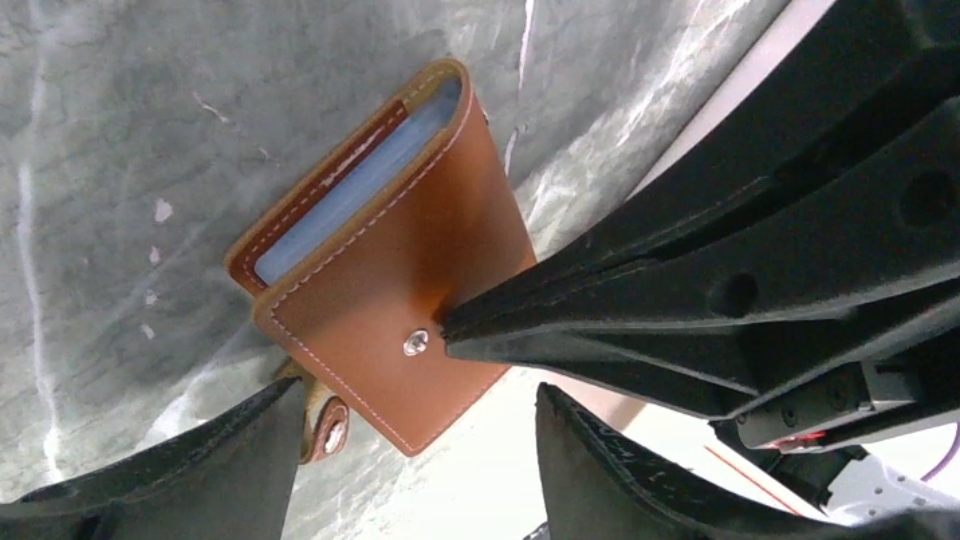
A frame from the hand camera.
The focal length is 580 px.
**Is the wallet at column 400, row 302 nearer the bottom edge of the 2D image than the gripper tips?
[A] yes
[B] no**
B

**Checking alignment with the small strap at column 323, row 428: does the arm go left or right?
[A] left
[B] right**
A

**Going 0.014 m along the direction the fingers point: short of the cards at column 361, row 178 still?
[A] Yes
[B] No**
A

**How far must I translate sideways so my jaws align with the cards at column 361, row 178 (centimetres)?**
Left: 1.3 cm.

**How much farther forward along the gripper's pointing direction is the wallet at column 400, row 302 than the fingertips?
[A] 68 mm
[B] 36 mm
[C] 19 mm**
C

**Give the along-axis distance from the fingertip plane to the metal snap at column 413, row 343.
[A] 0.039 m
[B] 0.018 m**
B

